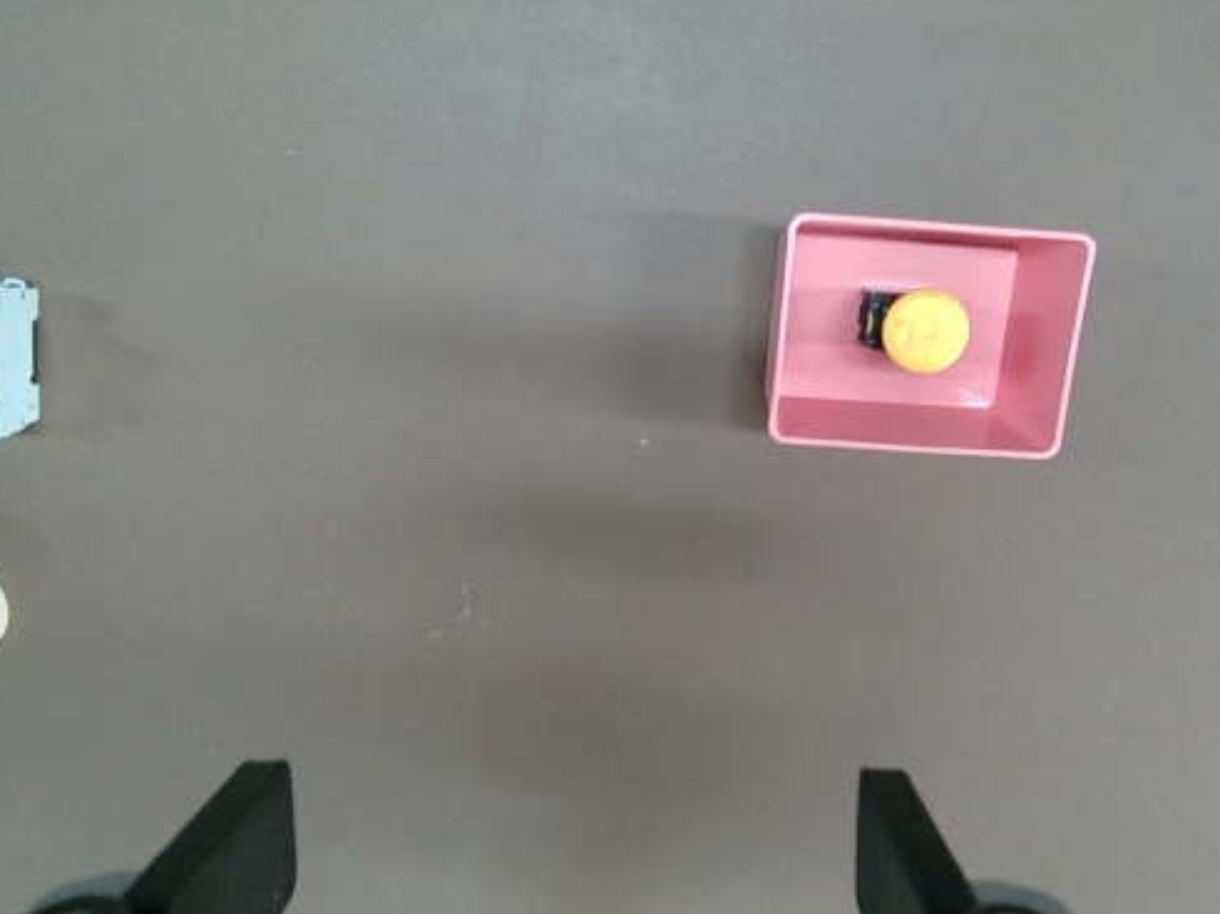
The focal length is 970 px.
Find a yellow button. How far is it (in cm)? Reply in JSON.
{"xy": [925, 321], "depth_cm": 44.3}
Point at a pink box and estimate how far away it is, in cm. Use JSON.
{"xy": [836, 396], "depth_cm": 52.8}
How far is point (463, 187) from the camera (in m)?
0.498
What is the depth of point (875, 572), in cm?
55.8
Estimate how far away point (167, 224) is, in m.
0.499
